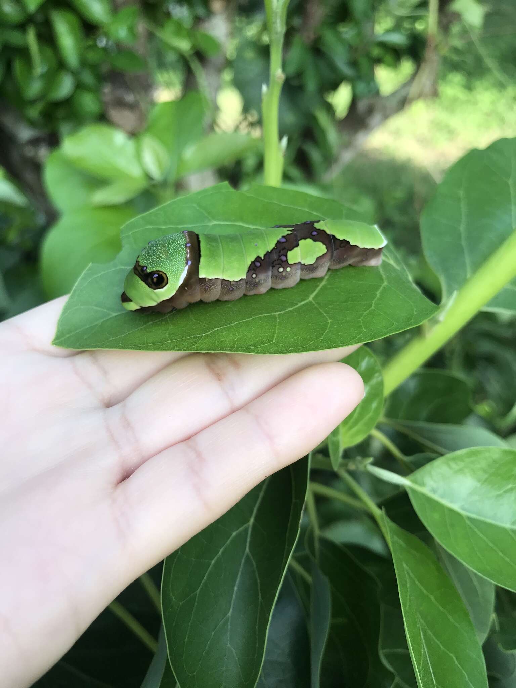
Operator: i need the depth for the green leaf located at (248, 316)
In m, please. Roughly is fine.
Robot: Around 0.12 metres
